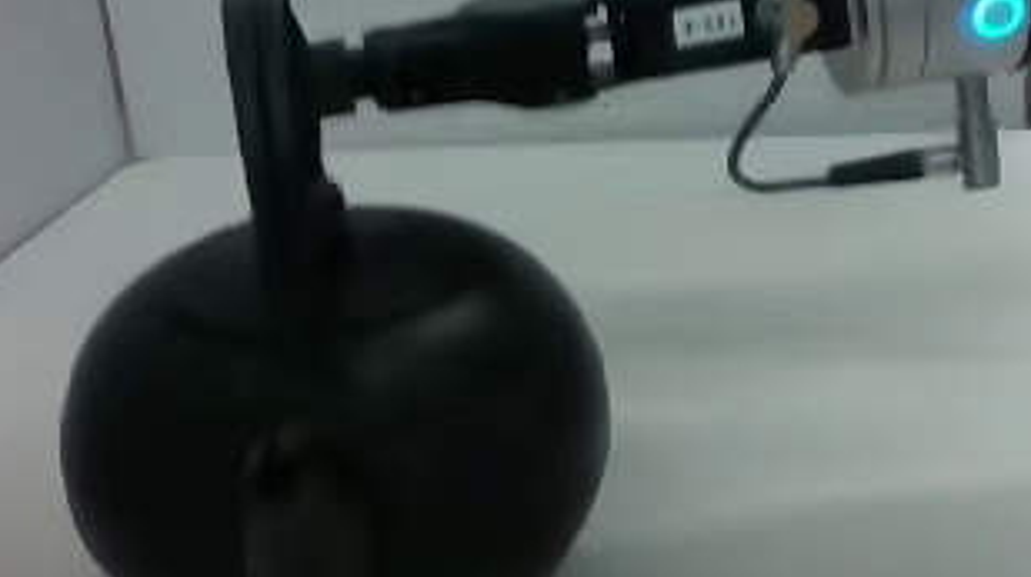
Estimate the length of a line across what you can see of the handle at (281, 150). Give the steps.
True span ≈ 1.9 cm
Endpoints: (240, 157), (322, 144)
Apparent span = sqrt((322 - 240)^2 + (157 - 144)^2) = 83 px
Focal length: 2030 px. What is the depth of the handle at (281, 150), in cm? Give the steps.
Distance = focal length * true span / apparent span = 2030 * 1.9 / 83 = 46.5 cm
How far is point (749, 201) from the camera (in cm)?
78.3
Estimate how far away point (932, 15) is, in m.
0.475
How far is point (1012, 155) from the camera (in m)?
0.797
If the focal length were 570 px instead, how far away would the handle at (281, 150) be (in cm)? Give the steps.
Distance = focal length * true span / apparent span = 570 * 1.9 / 83 = 13.0 cm
